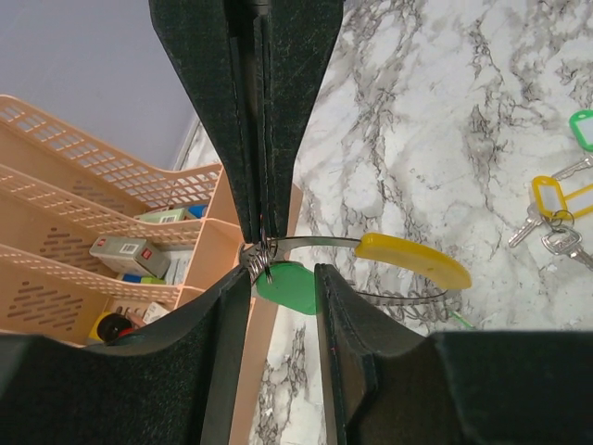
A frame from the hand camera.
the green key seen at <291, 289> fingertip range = 0.9 centimeters
